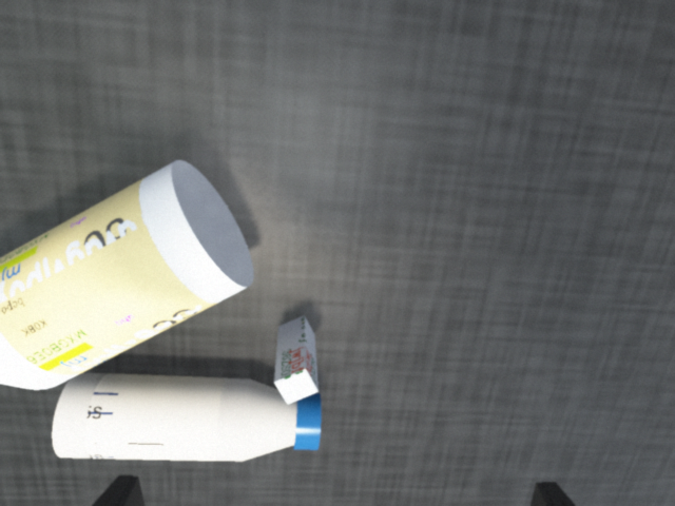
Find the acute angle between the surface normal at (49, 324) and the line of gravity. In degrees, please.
3

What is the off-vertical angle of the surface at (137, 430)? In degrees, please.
69

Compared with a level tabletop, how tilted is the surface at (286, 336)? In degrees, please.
90

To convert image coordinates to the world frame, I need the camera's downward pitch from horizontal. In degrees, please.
69

